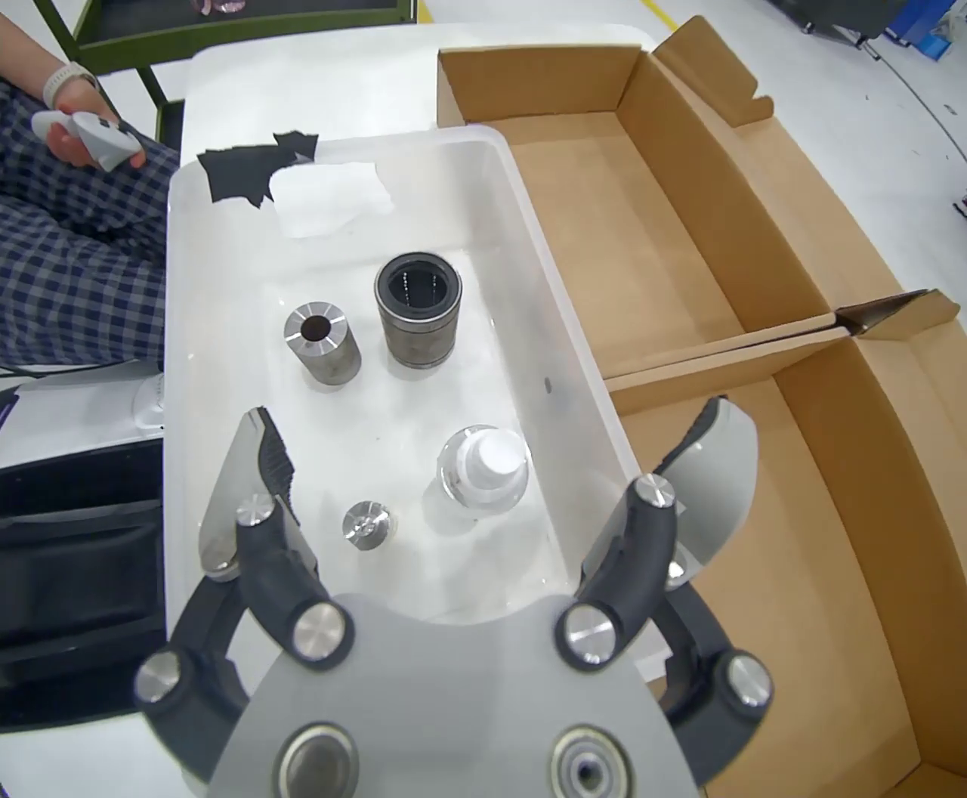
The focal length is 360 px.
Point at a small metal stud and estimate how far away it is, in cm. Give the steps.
Pixel: (366, 526)
Endpoints: (351, 508), (384, 541)
Size in pixels = sqrt((384 - 351)^2 + (541 - 508)^2) = 47 px
Physical size: about 2.6 cm
Distance = focal length * physical size / size in pixels = 360 * 2.6 / 47 = 19.9 cm
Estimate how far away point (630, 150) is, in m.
0.372
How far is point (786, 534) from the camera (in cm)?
24.8
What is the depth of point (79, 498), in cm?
51.0
